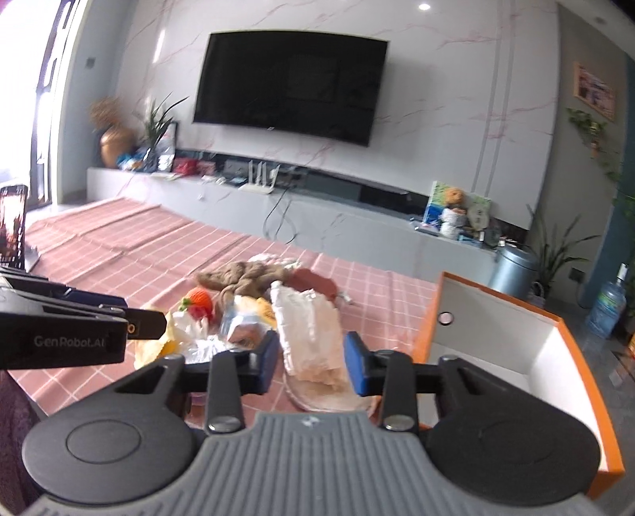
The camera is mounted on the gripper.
What's the range from the camera to point (435, 270)?
I'd say 1.60 m.

Please tell me the depth of point (223, 188) as seen from the camera.
Roughly 1.72 m from the viewpoint.

Distance of point (172, 127) from the lens?
Somewhere near 1.90 m.

Nearer to camera: point (428, 235), or point (320, 178)?
The nearer one is point (428, 235).

Tell me the distance from the viewpoint to point (89, 198).
Estimated at 2.03 m.

Is point (123, 92) out past 4.3 m from the camera? True or false?
False

Find the distance between point (428, 235) and point (172, 127).
Best guess: 1.96 m.

